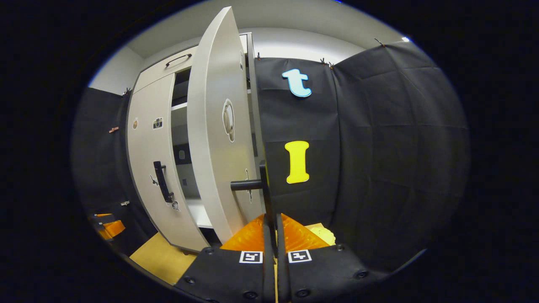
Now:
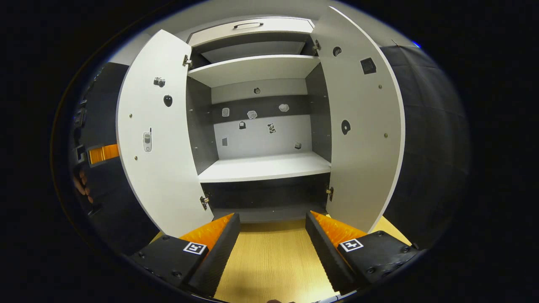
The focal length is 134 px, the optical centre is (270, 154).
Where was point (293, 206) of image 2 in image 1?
hidden
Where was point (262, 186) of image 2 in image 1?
hidden
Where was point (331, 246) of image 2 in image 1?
on the gripper
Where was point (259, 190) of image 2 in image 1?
hidden
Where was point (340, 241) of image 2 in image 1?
on the gripper
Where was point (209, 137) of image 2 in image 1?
hidden
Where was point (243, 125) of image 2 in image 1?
hidden
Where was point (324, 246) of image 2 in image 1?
on the gripper
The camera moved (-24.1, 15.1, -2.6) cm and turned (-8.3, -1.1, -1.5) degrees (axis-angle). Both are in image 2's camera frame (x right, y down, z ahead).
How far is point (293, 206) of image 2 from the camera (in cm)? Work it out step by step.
Same point in image 1: hidden, so can't triangulate
Depth by eye ≈ 56.5 cm
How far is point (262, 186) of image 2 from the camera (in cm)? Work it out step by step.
Same point in image 1: hidden, so can't triangulate
Depth by eye ≈ 76.0 cm
